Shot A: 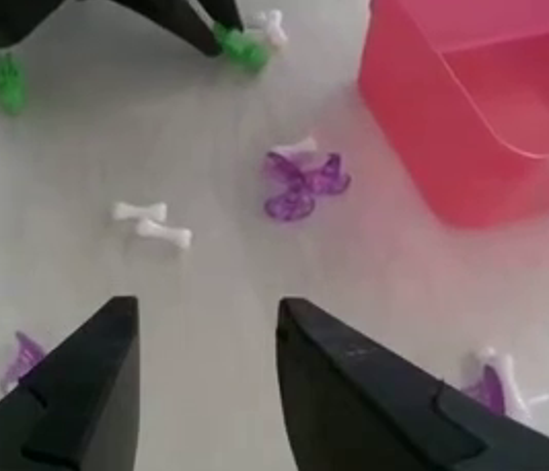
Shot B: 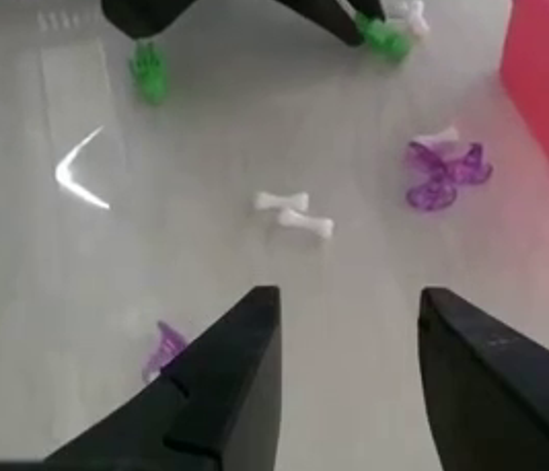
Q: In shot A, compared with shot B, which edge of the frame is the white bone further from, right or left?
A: right
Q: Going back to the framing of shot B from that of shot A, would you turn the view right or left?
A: left
